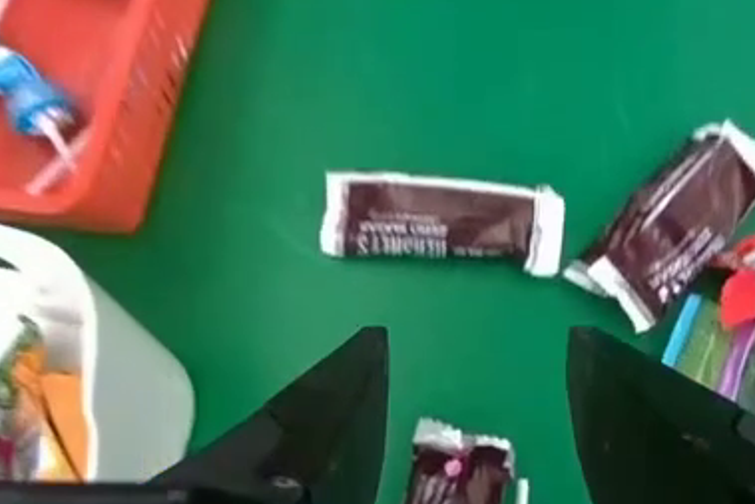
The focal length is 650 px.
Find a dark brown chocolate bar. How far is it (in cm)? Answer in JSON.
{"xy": [684, 212], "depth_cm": 20.3}
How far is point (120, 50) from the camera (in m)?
0.180
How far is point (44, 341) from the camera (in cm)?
19.4
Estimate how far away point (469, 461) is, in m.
0.181
